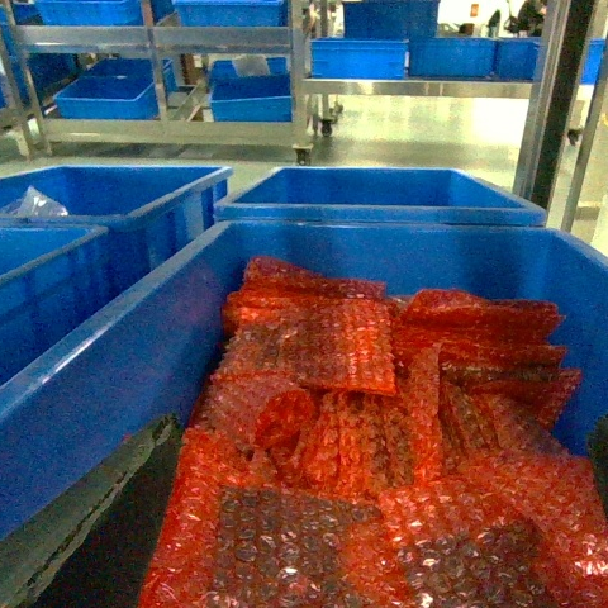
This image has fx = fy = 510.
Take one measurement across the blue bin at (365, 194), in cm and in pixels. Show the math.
Physical size ≈ 35.3 cm
Edge pixels: (240, 193), (520, 197)
Size in pixels = √((520 − 240)² + (197 − 193)²) = 280 px
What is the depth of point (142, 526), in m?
0.083
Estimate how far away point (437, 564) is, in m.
0.218
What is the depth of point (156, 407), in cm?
33.3
